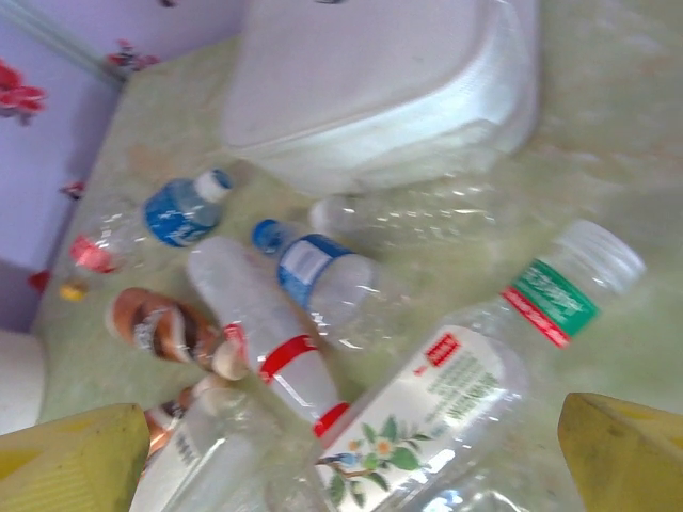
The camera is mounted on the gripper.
Position of the blue-labelled bottle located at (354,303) w.r.t. the fingertips, camera axes x right, y up, z forward, in inches. (0.2, 0.3, 6.8)
From the gripper's fingertips, what is the position of the flower label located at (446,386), in inches? Axes: x right, y up, z forward. (1.9, -1.1, 4.4)
